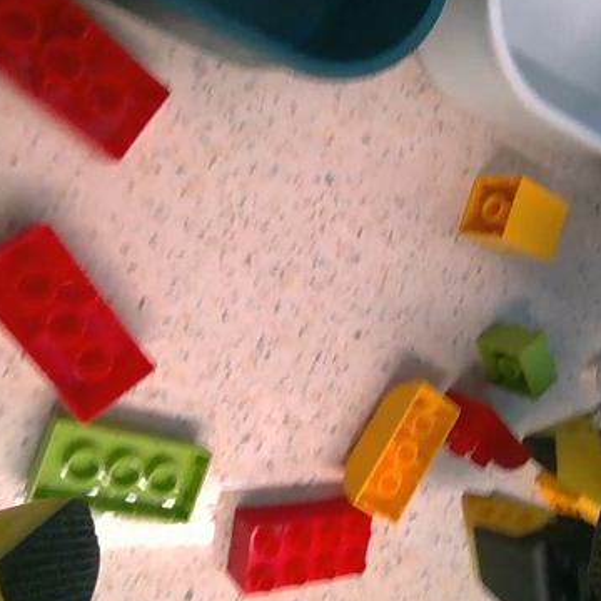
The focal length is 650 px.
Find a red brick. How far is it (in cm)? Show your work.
Location: (296, 545)
Endpoints: (231, 552), (370, 537)
Apparent size = √((370 - 231)² + (552 - 537)²) = 140 px
True size ≈ 6.6 cm
Distance from the camera = focal length × true size / apparent size = 650 × 6.6 / 140 = 30.6 cm
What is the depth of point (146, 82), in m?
0.22
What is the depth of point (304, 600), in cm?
31.6
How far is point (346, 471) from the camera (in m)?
0.31
